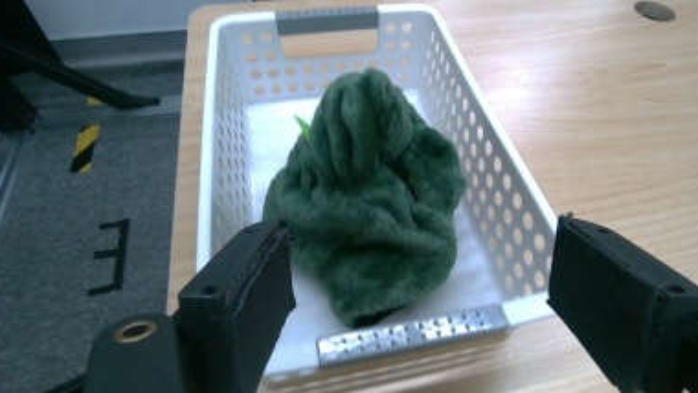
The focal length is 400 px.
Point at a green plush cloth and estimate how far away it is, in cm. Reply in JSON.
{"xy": [364, 193], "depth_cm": 20.4}
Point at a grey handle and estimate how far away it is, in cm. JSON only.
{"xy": [338, 19], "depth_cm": 30.7}
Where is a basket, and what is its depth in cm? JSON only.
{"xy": [270, 78], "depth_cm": 33.0}
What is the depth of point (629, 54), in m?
0.430
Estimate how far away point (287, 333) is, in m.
0.235
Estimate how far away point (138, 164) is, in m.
1.060
